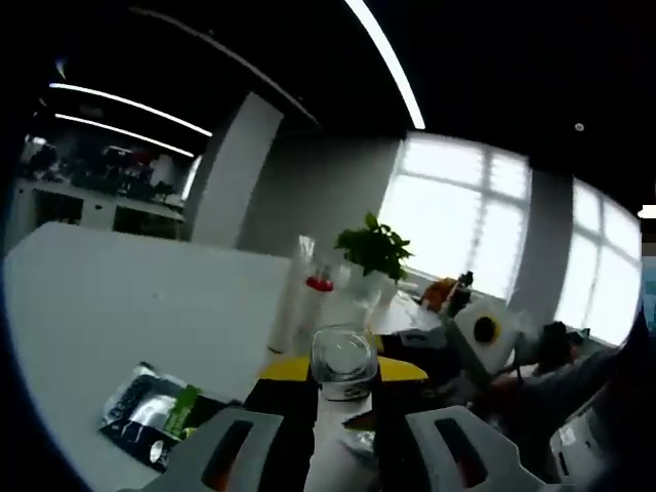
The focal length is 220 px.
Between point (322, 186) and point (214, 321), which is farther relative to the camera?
point (322, 186)

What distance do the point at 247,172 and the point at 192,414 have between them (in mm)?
3096

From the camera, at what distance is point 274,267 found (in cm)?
99.4

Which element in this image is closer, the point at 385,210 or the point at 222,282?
the point at 222,282

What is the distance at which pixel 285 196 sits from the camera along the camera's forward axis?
11.229 feet

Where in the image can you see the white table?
(114, 308)

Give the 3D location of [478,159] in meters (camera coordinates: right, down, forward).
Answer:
(1.724, -1.230, 2.098)

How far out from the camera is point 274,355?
27.4 cm

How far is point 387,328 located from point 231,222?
2742 millimetres

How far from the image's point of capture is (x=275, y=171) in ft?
11.98

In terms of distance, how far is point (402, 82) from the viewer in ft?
4.90

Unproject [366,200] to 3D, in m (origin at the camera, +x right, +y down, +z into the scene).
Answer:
(0.354, -0.753, 2.748)

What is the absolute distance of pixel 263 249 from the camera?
350.3 cm

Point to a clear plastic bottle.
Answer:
[343, 361]

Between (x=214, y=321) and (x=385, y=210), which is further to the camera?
(x=385, y=210)

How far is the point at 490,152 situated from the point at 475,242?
1.23m

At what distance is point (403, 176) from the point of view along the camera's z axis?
8.387ft

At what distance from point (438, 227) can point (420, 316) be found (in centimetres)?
170.1

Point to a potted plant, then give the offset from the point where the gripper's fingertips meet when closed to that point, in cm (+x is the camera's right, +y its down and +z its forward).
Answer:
[374, 249], offset (16.6, -9.2, 87.0)

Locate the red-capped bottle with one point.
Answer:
(305,297)

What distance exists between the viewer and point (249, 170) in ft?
8.82
